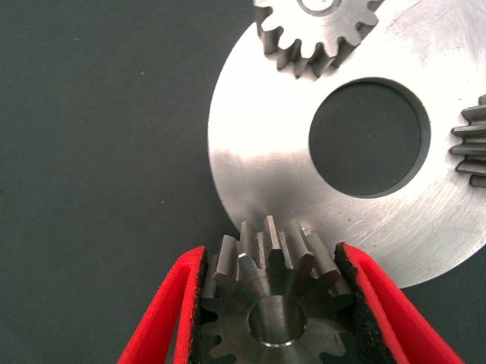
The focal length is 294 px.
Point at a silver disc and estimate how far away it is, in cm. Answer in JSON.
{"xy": [258, 174], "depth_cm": 12.7}
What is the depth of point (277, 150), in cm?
12.5
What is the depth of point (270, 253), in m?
0.076
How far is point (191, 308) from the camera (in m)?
0.068
